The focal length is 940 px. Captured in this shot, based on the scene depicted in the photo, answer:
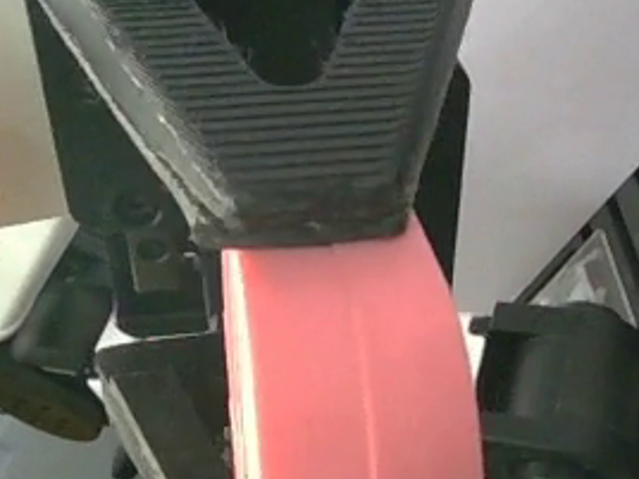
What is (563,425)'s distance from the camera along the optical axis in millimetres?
365

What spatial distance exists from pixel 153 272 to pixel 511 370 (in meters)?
0.237

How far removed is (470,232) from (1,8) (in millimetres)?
605

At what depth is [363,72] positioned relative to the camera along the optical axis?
0.279ft

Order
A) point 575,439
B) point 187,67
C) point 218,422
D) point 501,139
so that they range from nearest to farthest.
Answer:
1. point 187,67
2. point 218,422
3. point 575,439
4. point 501,139

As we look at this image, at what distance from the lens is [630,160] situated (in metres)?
0.691

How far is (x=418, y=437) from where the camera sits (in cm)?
6.9

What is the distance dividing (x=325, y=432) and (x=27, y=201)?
0.416 ft

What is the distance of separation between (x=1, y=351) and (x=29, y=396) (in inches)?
1.08

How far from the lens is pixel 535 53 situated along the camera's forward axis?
652mm

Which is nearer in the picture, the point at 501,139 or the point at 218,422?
the point at 218,422

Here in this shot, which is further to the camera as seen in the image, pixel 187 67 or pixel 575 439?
pixel 575 439

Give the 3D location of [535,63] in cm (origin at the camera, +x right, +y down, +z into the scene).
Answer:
(15.1, -12.3, 65.6)

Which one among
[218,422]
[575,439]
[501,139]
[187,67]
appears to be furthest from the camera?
[501,139]

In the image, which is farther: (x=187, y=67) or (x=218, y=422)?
(x=218, y=422)

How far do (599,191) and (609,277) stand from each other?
88 millimetres

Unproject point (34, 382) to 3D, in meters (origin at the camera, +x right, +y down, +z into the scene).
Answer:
(-0.141, 0.071, 0.460)

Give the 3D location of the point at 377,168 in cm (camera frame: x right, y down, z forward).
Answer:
(0.5, -0.6, 7.8)

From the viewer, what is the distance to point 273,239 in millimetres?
79

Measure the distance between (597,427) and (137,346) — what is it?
0.241 meters

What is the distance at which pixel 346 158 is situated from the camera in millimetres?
79

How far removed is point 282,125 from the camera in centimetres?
8.2

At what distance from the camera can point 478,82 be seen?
2.195 feet
